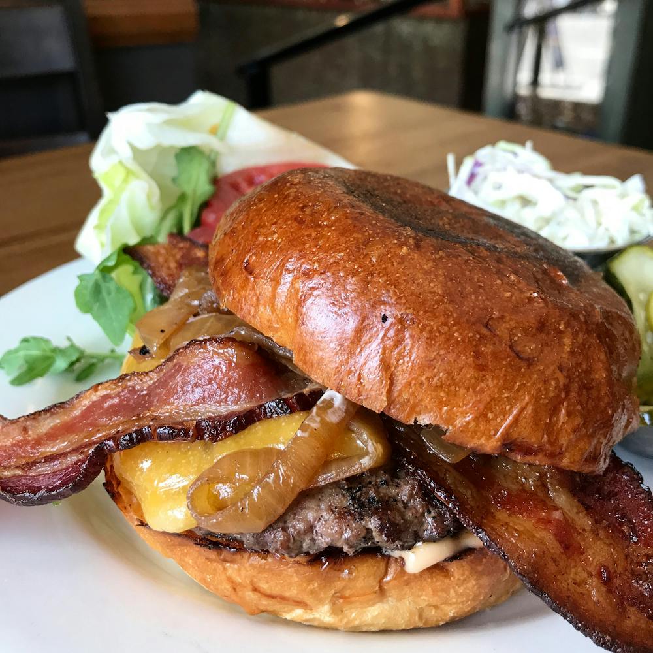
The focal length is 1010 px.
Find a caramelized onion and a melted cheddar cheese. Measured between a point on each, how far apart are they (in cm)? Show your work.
Caramelized onion: at (275, 477), depth ~ 24.6 cm
Melted cheddar cheese: at (191, 459), depth ~ 26.4 cm
Gap in the image plane ~ 2.3 cm
Depth gap = 26.4 - 24.6 = 1.8 cm
Total distance = sqrt(gap in the image plane**2 + depth gap**2) = sqrt(2.3**2 + 1.8**2) = 2.9 cm
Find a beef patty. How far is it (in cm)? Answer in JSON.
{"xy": [352, 518], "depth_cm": 25.3}
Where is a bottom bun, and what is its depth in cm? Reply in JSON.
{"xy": [333, 579], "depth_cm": 25.7}
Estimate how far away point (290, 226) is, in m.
0.258
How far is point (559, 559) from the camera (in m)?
0.250
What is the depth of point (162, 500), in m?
0.260
